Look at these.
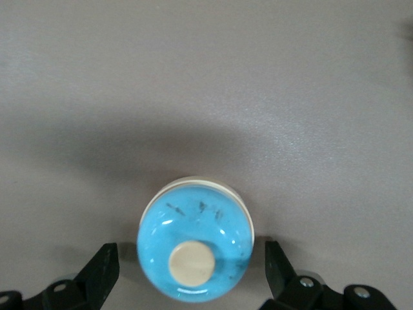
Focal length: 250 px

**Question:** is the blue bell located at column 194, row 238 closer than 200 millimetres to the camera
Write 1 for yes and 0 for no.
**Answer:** 1

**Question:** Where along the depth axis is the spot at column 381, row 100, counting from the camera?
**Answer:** About 140 millimetres.

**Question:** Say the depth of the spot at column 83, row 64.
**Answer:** Somewhere near 141 millimetres.

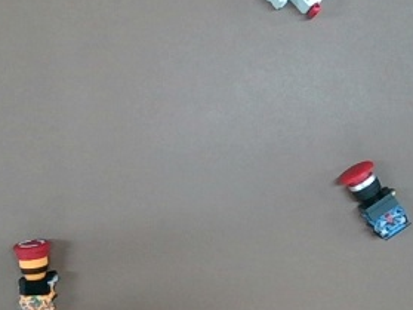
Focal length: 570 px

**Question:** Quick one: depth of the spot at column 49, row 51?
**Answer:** Roughly 605 millimetres.

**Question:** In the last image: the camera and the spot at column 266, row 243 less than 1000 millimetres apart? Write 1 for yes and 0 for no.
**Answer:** 1

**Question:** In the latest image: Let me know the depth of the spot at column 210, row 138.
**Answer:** Somewhere near 607 millimetres.

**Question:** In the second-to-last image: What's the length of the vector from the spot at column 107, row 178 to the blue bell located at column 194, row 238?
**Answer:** Best guess: 66 millimetres.

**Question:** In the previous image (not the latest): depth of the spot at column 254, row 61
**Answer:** 140 millimetres from the camera.

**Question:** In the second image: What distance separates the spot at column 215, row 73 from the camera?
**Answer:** I'd estimate 606 millimetres.

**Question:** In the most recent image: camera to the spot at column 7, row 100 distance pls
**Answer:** Close to 605 millimetres.

